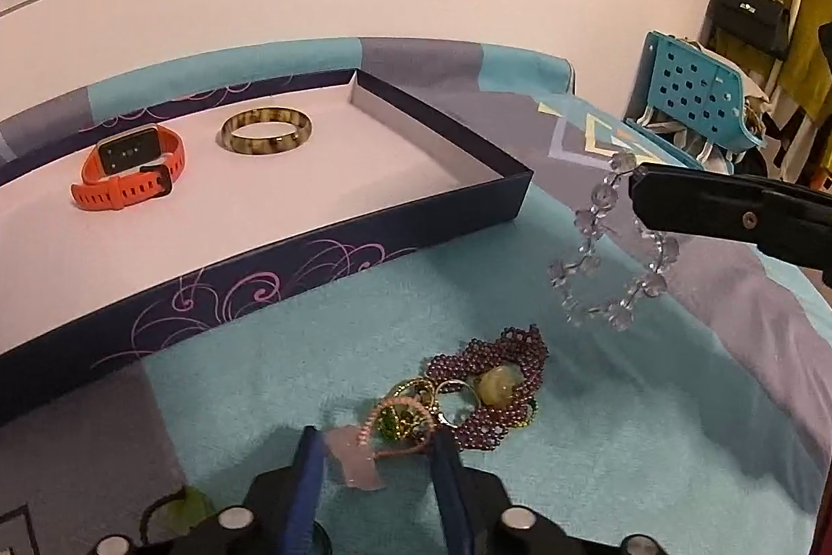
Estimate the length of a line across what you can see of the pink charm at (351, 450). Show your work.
Physical size ≈ 2.2 cm
Opposite edges: (340, 427), (371, 491)
Apparent size = √((371 − 340)² + (491 − 427)²) = 71 px
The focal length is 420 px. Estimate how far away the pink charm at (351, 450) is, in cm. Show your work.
Distance from the camera = focal length × physical size / apparent size = 420 × 2.2 / 71 = 13.0 cm
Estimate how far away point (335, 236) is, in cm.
15.4
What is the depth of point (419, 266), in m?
0.19
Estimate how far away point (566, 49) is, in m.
0.48
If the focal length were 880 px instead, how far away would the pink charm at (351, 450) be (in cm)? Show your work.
Distance from the camera = focal length × physical size / apparent size = 880 × 2.2 / 71 = 27.3 cm
